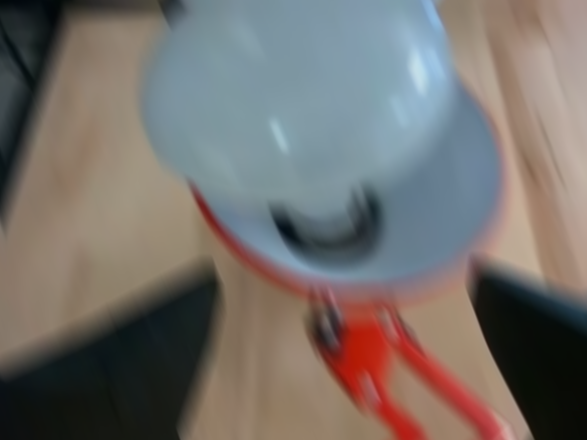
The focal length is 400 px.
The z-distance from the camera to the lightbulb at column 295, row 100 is 10.7 centimetres.
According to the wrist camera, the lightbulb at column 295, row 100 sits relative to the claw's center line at 4.8 centimetres up.
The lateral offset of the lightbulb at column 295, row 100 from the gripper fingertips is 1.7 centimetres to the left.
